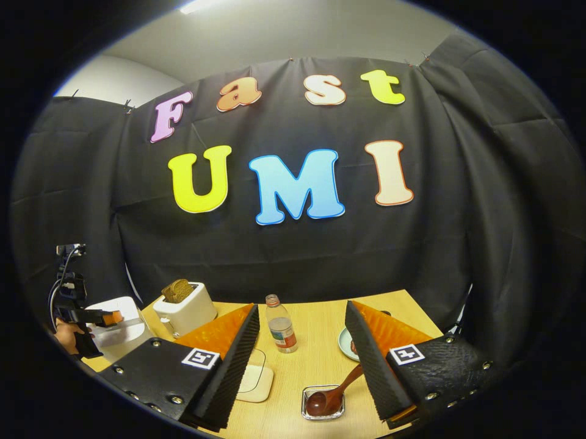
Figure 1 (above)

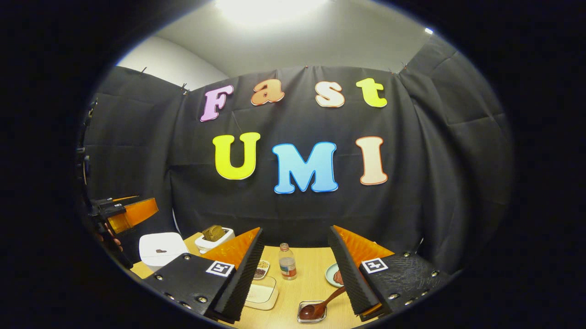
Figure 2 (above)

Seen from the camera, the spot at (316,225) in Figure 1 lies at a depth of 74.3 cm.
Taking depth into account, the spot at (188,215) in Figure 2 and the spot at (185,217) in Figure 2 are 3.1 cm apart.
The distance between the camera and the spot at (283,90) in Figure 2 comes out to 85.1 cm.
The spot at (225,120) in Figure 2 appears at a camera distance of 85.5 cm.
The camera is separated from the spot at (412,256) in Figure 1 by 70.8 cm.
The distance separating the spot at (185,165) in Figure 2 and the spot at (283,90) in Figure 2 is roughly 89.0 cm.
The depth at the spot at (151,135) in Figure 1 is 75.0 cm.
